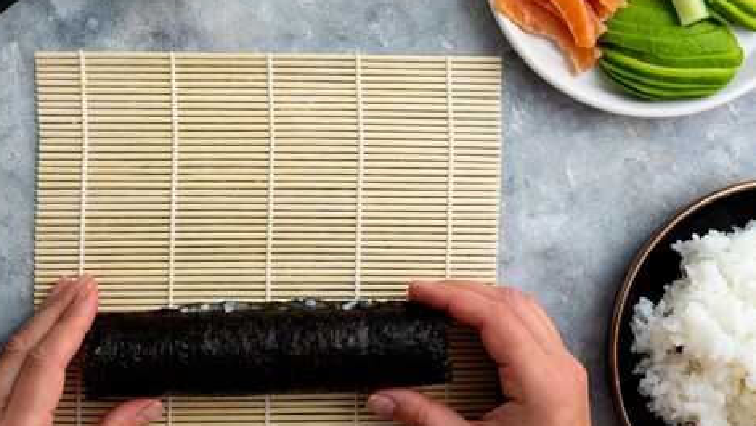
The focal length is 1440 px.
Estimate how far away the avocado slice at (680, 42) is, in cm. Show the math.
Opposite edges: (606, 45), (732, 34)
Physical size ≈ 6.5 cm
Size in pixels = √((732 - 606)² + (45 - 34)²) = 126 px
Depth = focal length · physical size / size in pixels = 1440 · 6.5 / 126 = 74.3 cm
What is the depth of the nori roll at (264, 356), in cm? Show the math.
Opposite edges: (80, 358), (451, 344)
Physical size ≈ 18.2 cm
Size in pixels = √((451 - 80)² + (358 - 344)²) = 371 px
Depth = focal length · physical size / size in pixels = 1440 · 18.2 / 371 = 70.6 cm
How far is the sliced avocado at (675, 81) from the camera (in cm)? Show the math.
Opposite edges: (599, 65), (731, 80)
Physical size ≈ 6.9 cm
Size in pixels = √((731 - 599)² + (80 - 65)²) = 133 px
Depth = focal length · physical size / size in pixels = 1440 · 6.9 / 133 = 74.7 cm
